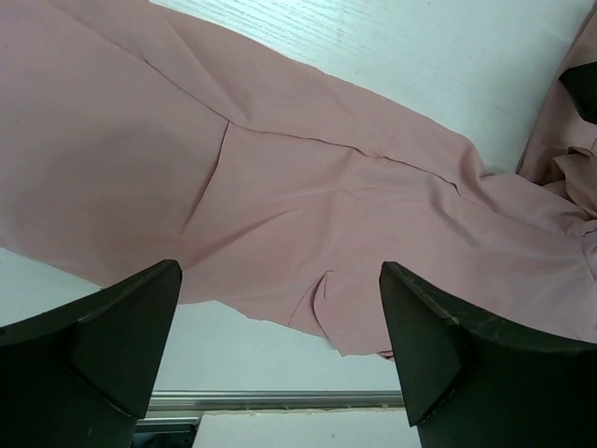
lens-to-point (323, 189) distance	34.8 cm
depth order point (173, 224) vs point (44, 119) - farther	point (173, 224)
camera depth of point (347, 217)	36.9 cm
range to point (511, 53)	34.7 cm
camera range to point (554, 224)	39.6 cm
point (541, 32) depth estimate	34.6 cm
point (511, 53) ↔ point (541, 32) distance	3.5 cm
